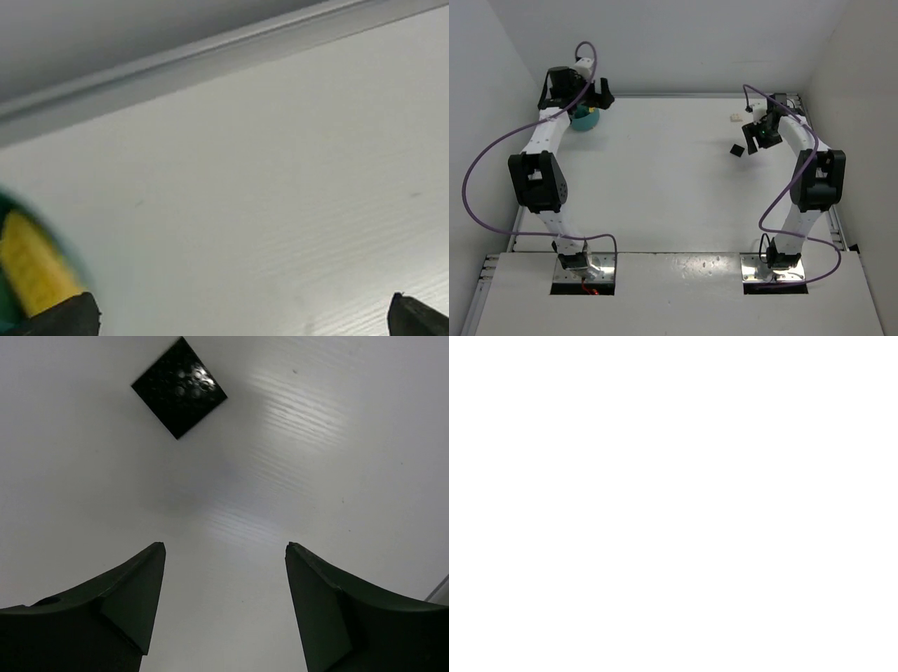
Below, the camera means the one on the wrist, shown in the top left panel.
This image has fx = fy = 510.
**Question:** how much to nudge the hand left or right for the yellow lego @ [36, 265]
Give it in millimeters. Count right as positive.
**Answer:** -117

